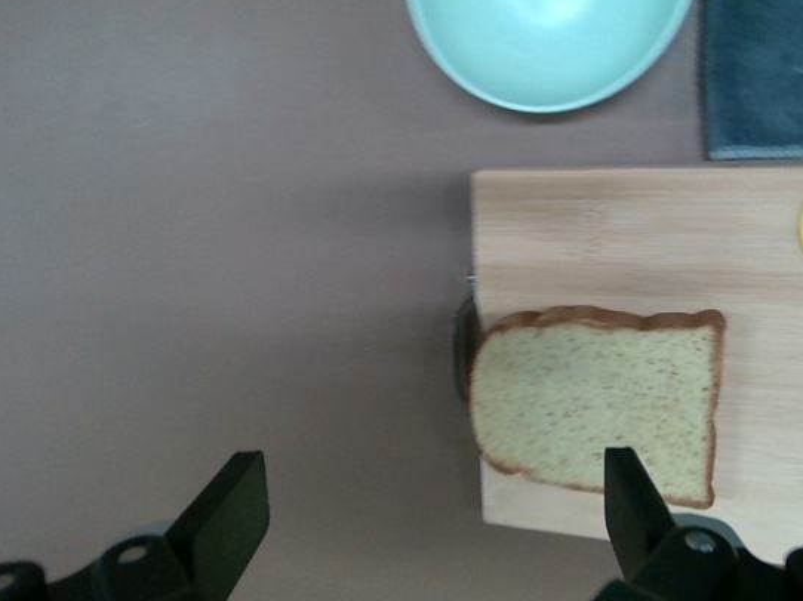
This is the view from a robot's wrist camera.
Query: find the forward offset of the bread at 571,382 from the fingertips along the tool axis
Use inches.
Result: 6.5 in
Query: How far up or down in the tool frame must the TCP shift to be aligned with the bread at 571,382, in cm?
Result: down by 3.7 cm
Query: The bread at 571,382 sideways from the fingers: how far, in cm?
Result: right by 6.8 cm
